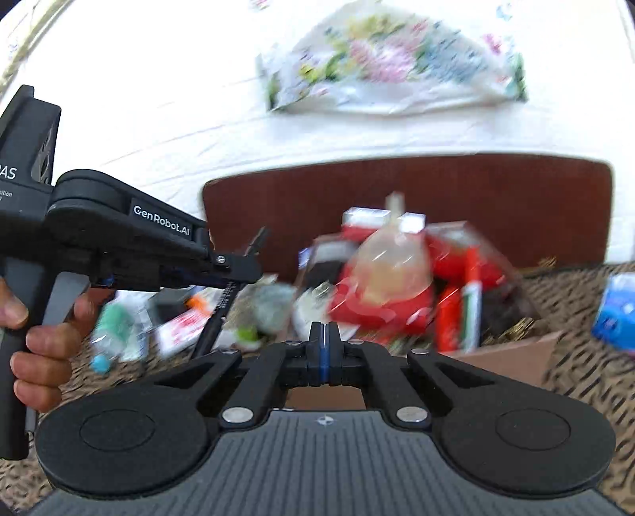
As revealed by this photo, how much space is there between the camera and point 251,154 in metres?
0.492

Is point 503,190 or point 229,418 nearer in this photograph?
point 229,418

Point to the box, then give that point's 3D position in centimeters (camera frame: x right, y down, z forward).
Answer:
(512, 357), at (15.9, 8.5, 20.7)

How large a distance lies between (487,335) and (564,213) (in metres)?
0.412

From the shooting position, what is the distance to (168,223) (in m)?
0.122

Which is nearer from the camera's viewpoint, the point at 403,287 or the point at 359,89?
the point at 403,287

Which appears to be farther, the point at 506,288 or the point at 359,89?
the point at 359,89

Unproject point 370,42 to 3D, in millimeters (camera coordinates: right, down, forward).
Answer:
(67, -328, 363)

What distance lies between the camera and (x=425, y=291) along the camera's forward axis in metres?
0.295

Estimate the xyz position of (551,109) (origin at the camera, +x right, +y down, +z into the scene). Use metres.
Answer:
(0.451, -0.297, 0.407)

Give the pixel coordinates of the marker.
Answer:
(222,313)

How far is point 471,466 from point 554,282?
0.568 meters

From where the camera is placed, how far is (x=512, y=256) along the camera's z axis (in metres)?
0.487

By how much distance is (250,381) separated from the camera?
70 millimetres

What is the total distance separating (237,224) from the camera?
0.523 meters

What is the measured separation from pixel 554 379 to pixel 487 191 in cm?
32.7

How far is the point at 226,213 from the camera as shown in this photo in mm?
518

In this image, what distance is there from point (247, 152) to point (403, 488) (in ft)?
1.734

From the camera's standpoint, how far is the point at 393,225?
0.968ft
